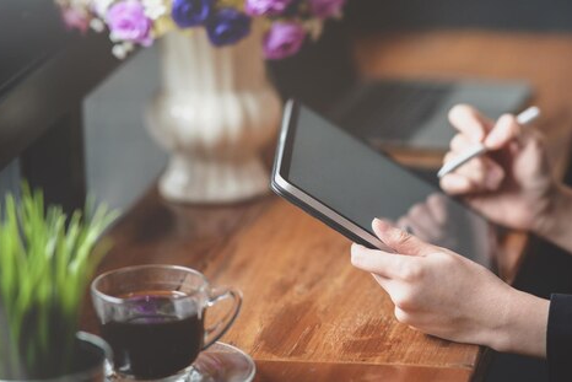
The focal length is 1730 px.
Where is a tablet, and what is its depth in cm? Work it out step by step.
Location: (368, 189)
Endpoints: (278, 145), (491, 251)
Apparent size = √((491 − 278)² + (251 − 145)²) = 238 px
Real size ≈ 22.5 cm
Depth = focal length × real size / apparent size = 1730 × 22.5 / 238 = 163.6 cm
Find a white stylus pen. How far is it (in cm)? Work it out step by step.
Location: (483, 148)
Endpoints: (438, 175), (538, 108)
Apparent size = √((538 − 438)² + (175 − 108)²) = 120 px
Real size ≈ 12.4 cm
Depth = focal length × real size / apparent size = 1730 × 12.4 / 120 = 178.8 cm
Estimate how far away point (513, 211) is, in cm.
175.7
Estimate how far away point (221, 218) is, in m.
1.785
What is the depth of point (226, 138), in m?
1.781
